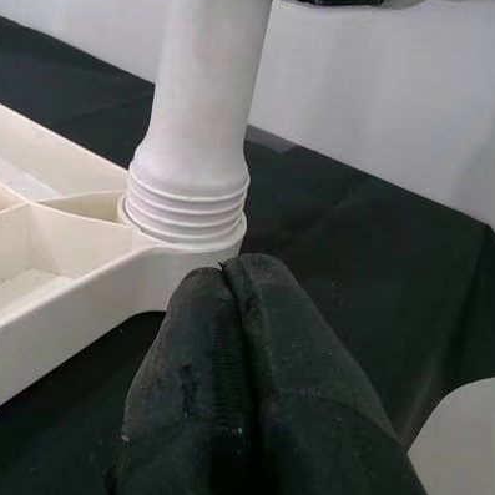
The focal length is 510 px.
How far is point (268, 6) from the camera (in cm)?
16.5
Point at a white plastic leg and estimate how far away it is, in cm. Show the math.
Position in the image: (187, 183)
Edge pixels: (156, 93), (250, 107)
Size in pixels = √((250 − 156)² + (107 − 93)²) = 95 px
Physical size ≈ 3.5 cm
Distance = focal length × physical size / size in pixels = 510 × 3.5 / 95 = 18.8 cm
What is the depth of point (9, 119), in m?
0.29
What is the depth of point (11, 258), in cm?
21.3
